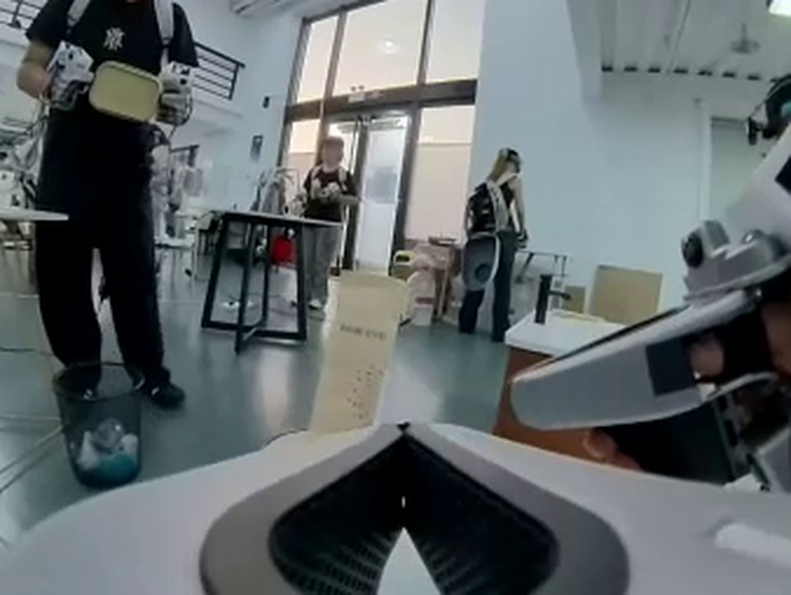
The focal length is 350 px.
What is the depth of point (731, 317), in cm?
10.0
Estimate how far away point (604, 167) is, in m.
3.07
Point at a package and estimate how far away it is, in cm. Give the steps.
Position in the image: (354, 350)
Endpoints: (323, 348), (388, 365)
Size in the image = sqrt((388 - 323)^2 + (365 - 348)^2) = 67 px
Physical size ≈ 4.8 cm
Depth = focal length * physical size / size in the image = 350 * 4.8 / 67 = 25.1 cm
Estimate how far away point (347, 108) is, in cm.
500.8
